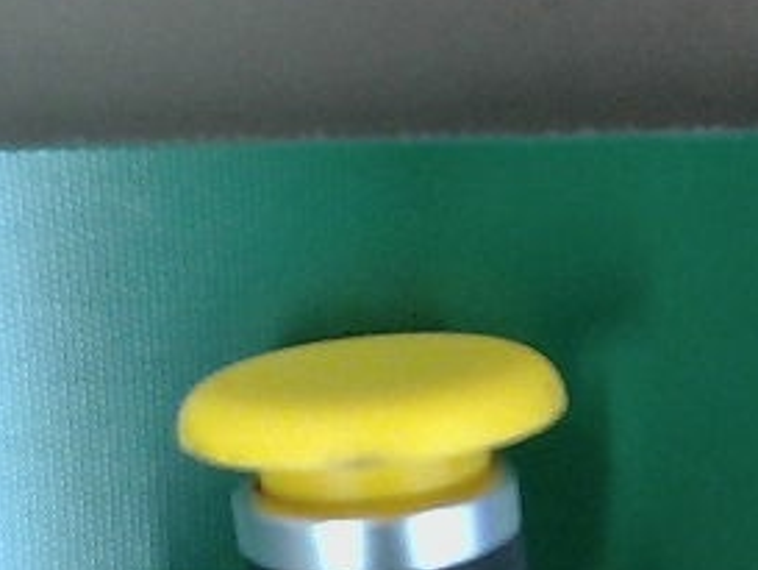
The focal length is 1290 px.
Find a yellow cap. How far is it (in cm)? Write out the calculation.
Position in the image: (362, 421)
Edges: (179, 422), (548, 422)
Size in the image = 548 - 179 = 369 px
Real size ~ 3.9 cm
Depth = focal length * real size / size in the image = 1290 * 3.9 / 369 = 13.6 cm
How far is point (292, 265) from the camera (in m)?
0.151
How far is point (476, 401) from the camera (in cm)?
13.0
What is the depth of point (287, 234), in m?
0.150
